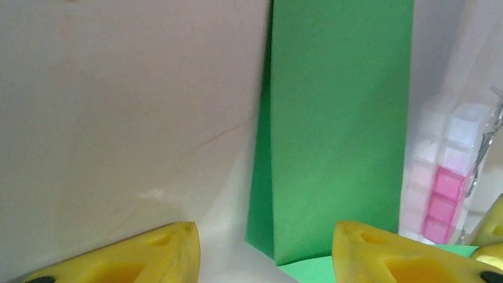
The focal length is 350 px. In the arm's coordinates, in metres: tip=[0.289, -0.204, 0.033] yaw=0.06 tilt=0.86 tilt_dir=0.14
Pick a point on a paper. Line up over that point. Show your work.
Paper: pixel (332, 122)
Going straight down, the gripper lands at: (223, 212)
Offset right in the image: about 0.050 m
Offset up in the image: about 0.014 m
Image right, in the arm's axes = (cos(yaw), sin(yaw)) = (cos(0.06), sin(0.06)) = (0.998, 0.060)
Image up, in the arm's axes = (-sin(yaw), cos(yaw)) = (-0.060, 0.998)
Move = offset right * image right + offset up * image up = 0.050 * (0.998, 0.060) + 0.014 * (-0.060, 0.998) = (0.049, 0.017) m
Goal = tip + move = (0.289, -0.204) + (0.049, 0.017) = (0.338, -0.187) m
Length of the move = sqrt(0.049^2 + 0.017^2) = 0.052 m
Lined up before moving (within 0.02 m)? 0.052 >= 0.02, so no
